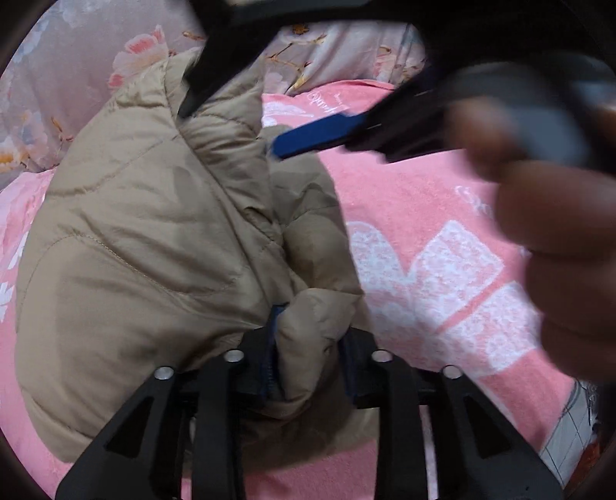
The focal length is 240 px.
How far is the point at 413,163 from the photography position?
0.353m

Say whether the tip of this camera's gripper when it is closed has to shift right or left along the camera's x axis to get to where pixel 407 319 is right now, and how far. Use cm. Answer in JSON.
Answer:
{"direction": "right", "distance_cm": 7.7}

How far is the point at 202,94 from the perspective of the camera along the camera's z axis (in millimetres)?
64

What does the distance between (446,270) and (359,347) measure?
16.4 cm

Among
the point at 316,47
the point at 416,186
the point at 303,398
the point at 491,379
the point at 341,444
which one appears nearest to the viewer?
the point at 303,398

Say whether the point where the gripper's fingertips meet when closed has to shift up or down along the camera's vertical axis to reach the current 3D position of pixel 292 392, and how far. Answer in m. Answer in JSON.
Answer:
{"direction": "down", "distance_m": 0.020}

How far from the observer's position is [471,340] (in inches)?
5.85

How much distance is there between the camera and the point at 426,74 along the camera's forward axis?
65mm

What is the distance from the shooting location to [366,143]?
106 millimetres

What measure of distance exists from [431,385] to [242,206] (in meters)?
0.115

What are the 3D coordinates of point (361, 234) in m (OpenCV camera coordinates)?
(0.053, -0.015, 0.230)

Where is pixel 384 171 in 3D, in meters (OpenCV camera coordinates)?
(0.114, -0.115, 0.325)

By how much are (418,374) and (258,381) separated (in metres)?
0.053

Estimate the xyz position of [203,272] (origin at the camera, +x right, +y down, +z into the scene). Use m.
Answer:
(-0.042, 0.009, 0.089)

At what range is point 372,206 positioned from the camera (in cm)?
26.1

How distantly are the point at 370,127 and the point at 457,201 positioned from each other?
261mm

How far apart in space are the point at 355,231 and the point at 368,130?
0.465 ft

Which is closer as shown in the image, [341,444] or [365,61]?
[341,444]

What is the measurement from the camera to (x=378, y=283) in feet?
0.627

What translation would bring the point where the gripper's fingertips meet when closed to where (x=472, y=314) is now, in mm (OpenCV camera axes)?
(145, 23, 35)

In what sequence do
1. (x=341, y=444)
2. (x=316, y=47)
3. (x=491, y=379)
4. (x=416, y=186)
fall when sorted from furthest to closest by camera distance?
(x=316, y=47)
(x=416, y=186)
(x=491, y=379)
(x=341, y=444)

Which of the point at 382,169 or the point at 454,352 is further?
the point at 382,169

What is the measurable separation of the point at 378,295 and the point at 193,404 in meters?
0.157

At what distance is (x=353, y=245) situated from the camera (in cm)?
21.9

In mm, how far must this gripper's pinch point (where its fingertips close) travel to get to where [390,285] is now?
92

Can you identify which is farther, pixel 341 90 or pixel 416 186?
pixel 341 90

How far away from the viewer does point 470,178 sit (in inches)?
13.29
